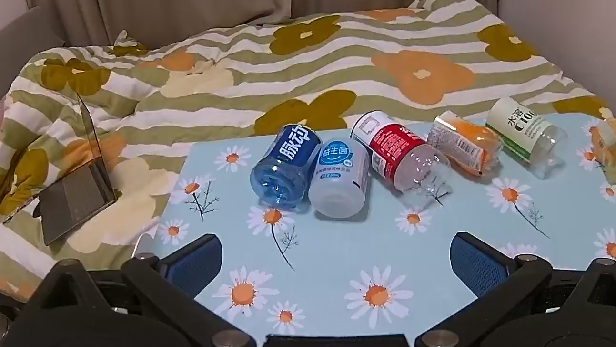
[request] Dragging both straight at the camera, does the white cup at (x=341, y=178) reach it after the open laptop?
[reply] no
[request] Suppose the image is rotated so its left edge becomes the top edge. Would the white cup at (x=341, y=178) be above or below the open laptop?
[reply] below
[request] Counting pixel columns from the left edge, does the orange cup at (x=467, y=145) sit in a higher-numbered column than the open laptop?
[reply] yes
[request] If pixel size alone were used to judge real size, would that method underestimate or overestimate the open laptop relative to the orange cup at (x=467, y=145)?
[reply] underestimate
